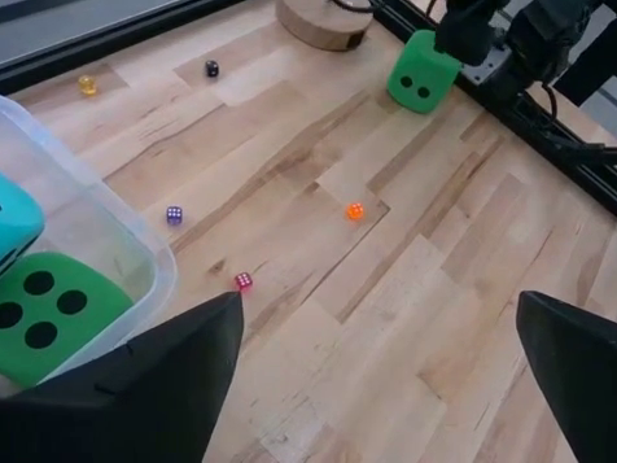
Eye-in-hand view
If the gripper's fingertips can go 0.5 m, is the tiny purple die at <174, 210> too far away to reach in a straight line? no
Would a 0.11 m forward shift leave the gripper's fingertips beyond the green die at <52, 302>? no
which way does the tiny purple die at <174, 210> need to move to get to the green die at <52, 302>? left or right? left
Picture-wise, does getting the green die at <52, 302> to the tiny purple die at <174, 210> require moving it down or up? up
